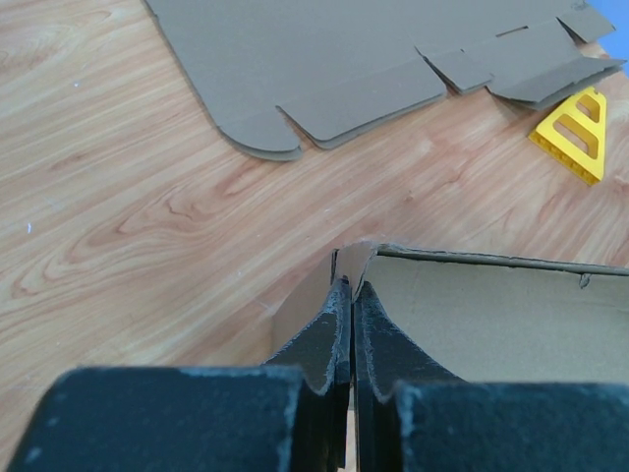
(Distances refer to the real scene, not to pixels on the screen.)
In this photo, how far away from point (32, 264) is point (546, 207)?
46.5cm

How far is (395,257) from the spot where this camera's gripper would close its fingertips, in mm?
39

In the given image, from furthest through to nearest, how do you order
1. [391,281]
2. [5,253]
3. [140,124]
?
[140,124]
[5,253]
[391,281]

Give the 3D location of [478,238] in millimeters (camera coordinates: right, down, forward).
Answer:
(160, 2, 402)

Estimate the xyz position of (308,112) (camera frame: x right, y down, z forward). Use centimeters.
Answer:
(-0.5, -11.4, 39.5)

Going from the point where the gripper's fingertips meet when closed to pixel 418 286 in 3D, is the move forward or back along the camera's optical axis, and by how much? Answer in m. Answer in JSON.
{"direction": "forward", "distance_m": 0.031}

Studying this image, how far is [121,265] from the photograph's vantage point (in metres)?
0.327

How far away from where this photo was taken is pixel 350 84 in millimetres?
416

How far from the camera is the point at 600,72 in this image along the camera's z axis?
0.465 m

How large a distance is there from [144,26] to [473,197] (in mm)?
347

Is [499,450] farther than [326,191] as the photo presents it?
No

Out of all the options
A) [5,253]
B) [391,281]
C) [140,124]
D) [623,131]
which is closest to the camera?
[391,281]

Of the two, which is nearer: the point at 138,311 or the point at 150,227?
the point at 138,311

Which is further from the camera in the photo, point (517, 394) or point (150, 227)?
point (150, 227)

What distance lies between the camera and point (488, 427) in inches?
1.17

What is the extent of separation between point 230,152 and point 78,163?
0.115 m

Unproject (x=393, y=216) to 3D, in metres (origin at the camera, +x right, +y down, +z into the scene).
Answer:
(0.074, -0.018, 0.390)

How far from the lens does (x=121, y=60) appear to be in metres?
0.382

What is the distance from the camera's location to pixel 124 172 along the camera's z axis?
1.151 feet

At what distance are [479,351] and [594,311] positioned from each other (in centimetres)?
6.5

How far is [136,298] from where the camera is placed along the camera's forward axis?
32.2 centimetres

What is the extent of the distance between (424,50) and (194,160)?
10.95 inches

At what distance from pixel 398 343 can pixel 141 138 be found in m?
0.333

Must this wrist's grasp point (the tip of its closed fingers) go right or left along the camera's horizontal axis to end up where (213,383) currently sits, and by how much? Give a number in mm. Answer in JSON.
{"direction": "left", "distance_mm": 22}

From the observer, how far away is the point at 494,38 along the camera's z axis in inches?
19.46

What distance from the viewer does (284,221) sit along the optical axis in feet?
1.199

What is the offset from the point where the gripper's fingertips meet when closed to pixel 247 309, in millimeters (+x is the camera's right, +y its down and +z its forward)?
(-65, 38, 187)
